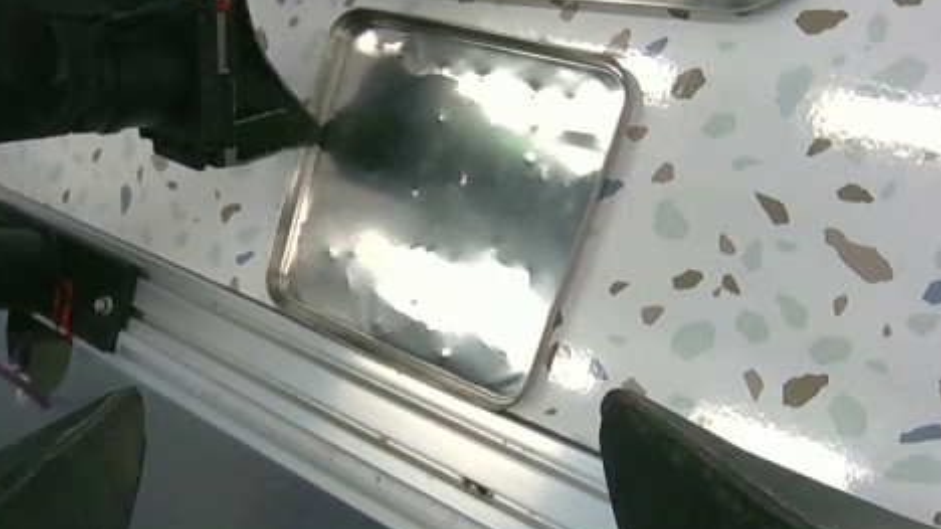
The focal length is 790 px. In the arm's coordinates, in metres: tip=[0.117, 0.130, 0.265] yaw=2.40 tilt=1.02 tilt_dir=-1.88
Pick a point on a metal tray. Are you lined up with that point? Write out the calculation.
Metal tray: pixel (445, 198)
Where the gripper would land if it went straight down: (695, 356)
Error right in the image ≈ -0.130 m
Error up in the image ≈ 0.084 m
Image right, in the arm's axes = (cos(yaw), sin(yaw)) = (cos(2.40), sin(2.40)) = (-0.737, 0.675)
Image up, in the arm's axes = (-sin(yaw), cos(yaw)) = (-0.675, -0.737)
Move = error right · image right + error up · image up = -0.130 · (-0.737, 0.675) + 0.084 · (-0.675, -0.737) = (0.039, -0.150) m
New position = tip + move = (0.117, 0.130) + (0.039, -0.150) = (0.156, -0.020) m
Length of the move = √(0.039² + (-0.150)²) = 0.155 m
Lined up (within 0.02 m)? 0.155 ≥ 0.02, so no
